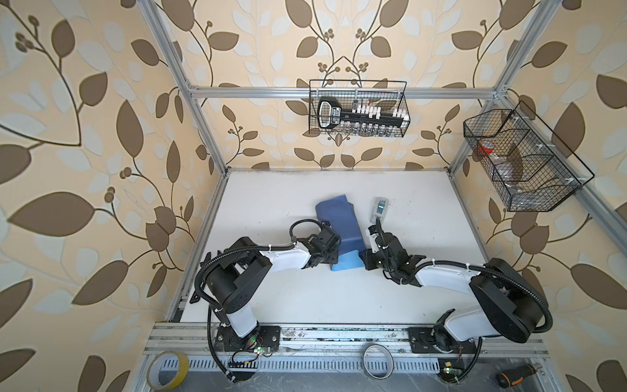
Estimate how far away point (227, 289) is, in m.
0.46
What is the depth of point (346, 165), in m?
1.25
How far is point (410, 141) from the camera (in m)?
1.13
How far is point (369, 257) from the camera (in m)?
0.80
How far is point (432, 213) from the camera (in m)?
1.06
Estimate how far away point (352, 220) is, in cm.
95.6
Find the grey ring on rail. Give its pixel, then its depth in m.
(378, 361), 0.722 m
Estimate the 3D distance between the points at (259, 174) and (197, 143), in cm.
31.0
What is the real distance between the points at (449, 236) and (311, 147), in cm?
72.3
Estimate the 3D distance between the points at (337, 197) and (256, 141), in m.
0.47
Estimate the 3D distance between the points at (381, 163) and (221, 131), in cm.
78.3
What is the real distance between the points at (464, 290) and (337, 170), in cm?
84.5
